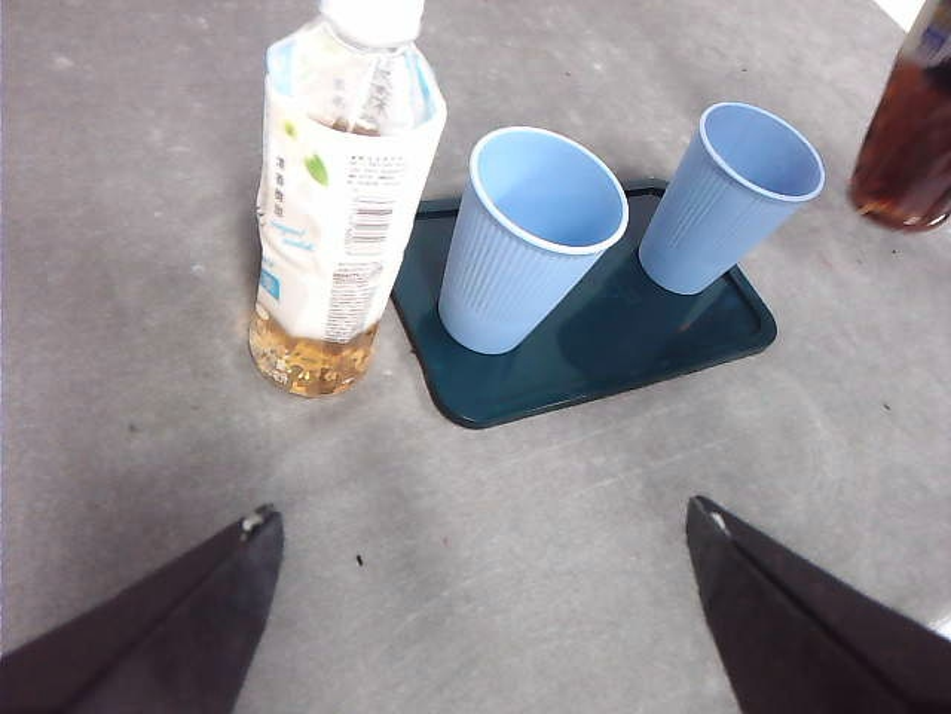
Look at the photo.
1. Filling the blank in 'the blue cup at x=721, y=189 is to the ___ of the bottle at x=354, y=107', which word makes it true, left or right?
right
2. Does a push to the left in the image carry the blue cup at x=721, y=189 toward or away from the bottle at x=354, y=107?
toward
